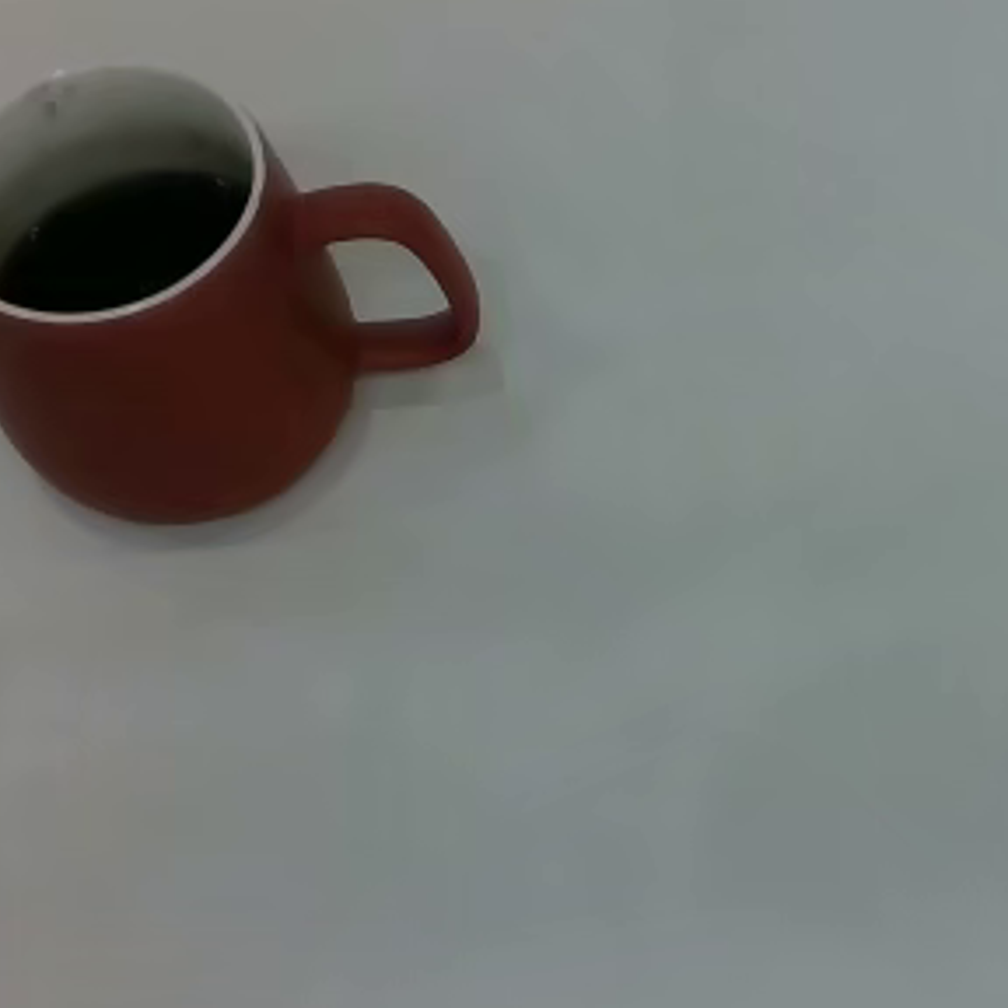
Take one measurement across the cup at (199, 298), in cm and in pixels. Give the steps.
Physical size ≈ 11.3 cm
Endpoints: (37, 87), (321, 456)
Size in the image = √((321 - 37)² + (456 - 87)²) = 466 px
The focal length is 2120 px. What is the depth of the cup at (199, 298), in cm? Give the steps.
Distance from the camera = focal length · physical size / size in the image = 2120 · 11.3 / 466 = 51.4 cm
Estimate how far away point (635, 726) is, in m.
0.525
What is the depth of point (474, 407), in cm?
57.3
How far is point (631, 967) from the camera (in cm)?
49.5
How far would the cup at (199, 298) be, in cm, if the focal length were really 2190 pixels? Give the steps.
Distance from the camera = focal length · physical size / size in the image = 2190 · 11.3 / 466 = 53.1 cm
